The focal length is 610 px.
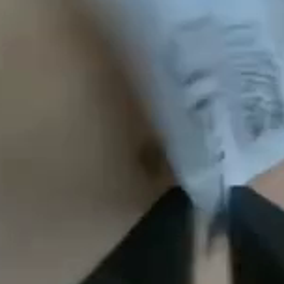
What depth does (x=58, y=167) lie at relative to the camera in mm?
101

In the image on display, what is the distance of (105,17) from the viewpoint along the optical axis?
0.296ft

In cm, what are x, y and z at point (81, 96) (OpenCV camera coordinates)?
(-1.0, -0.7, 9.6)

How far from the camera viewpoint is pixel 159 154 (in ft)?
0.357

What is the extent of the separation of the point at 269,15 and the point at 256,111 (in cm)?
1.7

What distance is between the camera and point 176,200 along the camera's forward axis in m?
0.098

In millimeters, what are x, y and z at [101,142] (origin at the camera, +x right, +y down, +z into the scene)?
(-7, 0, 103)

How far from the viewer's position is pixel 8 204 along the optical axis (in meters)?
0.099

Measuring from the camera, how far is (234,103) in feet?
0.340

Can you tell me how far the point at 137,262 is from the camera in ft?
0.247

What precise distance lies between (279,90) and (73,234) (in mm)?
45

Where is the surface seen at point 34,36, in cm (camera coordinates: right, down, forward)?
(-1.6, -1.5, 8.8)

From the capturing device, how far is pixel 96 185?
4.18 inches

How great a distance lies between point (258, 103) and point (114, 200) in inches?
1.22

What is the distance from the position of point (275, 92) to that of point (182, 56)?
21 mm

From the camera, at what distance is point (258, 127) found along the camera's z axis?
10.8 centimetres
